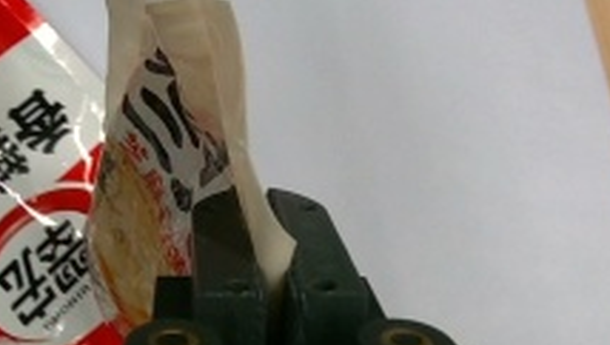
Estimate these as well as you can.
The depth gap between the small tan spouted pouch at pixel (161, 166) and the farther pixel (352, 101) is 9.2 in.
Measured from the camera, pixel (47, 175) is 10.5 in away.
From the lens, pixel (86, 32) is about 11.5 in away.
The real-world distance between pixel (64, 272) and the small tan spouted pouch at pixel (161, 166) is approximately 6.8 in.
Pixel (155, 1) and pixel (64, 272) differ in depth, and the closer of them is pixel (155, 1).
